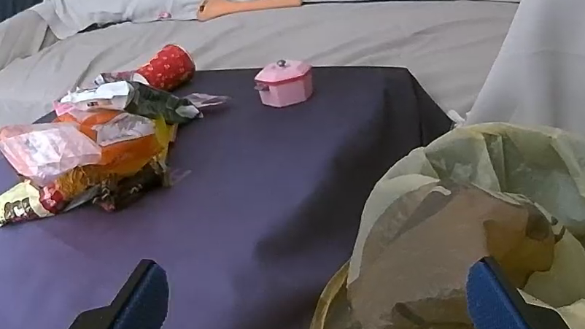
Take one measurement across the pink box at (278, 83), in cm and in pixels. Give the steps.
Actual span ≈ 6.7 cm
Edge pixels: (255, 83), (312, 83)
Span in the image = 312 - 255 = 57 px
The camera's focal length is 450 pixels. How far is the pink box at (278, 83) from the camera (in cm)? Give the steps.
Depth = focal length × actual span / span in the image = 450 × 6.7 / 57 = 52.9 cm
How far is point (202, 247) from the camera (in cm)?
31.2
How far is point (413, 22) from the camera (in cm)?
82.9
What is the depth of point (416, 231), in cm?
25.2
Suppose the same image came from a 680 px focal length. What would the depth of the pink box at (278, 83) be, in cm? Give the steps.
Depth = focal length × actual span / span in the image = 680 × 6.7 / 57 = 79.9 cm
